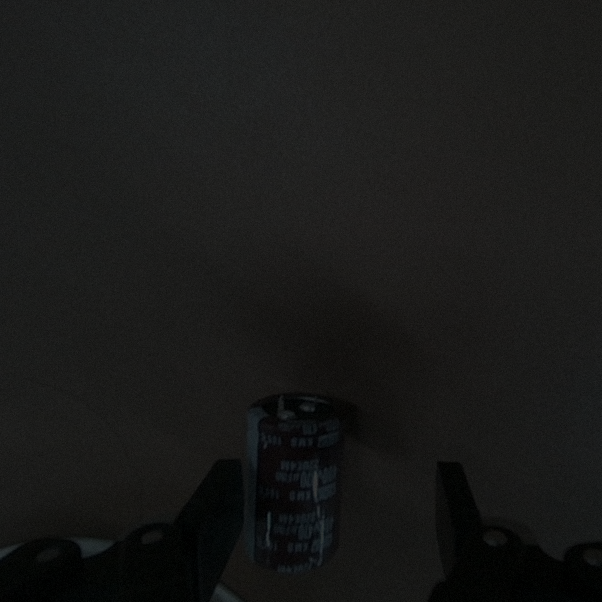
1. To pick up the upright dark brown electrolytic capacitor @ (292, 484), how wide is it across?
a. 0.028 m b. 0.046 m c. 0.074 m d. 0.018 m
a. 0.028 m
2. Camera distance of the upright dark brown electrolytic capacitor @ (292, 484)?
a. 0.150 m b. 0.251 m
a. 0.150 m
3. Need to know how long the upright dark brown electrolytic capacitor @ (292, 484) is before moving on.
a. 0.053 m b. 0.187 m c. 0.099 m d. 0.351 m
a. 0.053 m
